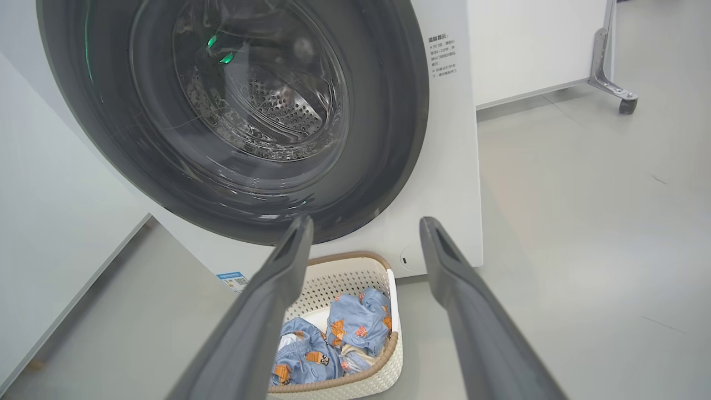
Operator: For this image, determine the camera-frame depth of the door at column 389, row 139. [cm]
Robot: 33.4
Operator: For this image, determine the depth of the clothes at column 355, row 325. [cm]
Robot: 45.3
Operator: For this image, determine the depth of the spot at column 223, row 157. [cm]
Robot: 44.9
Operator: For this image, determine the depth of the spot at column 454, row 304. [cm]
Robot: 7.4
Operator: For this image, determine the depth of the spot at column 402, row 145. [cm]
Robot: 33.1
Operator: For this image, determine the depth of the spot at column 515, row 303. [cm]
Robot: 49.5
